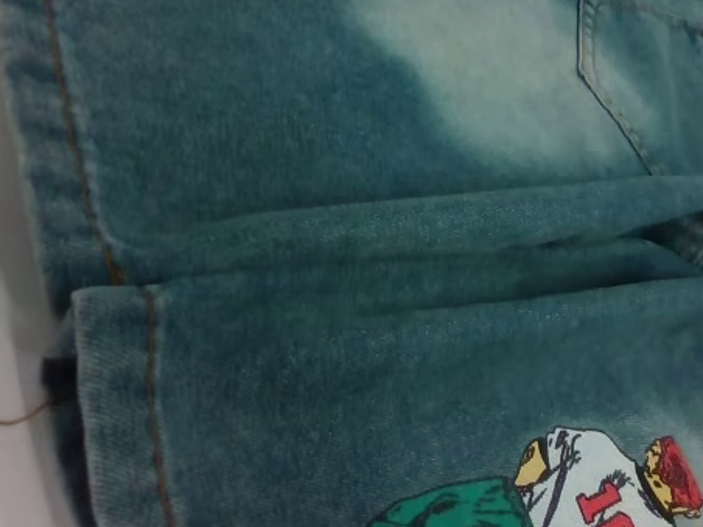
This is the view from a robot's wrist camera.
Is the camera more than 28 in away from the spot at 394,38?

no

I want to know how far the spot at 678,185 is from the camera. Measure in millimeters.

about 322 mm

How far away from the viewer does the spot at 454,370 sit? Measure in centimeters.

about 24.9 cm

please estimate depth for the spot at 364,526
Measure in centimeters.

about 21.4 cm

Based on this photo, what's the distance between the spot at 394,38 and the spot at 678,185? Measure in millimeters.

about 110 mm

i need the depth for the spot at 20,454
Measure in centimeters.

about 18.4 cm

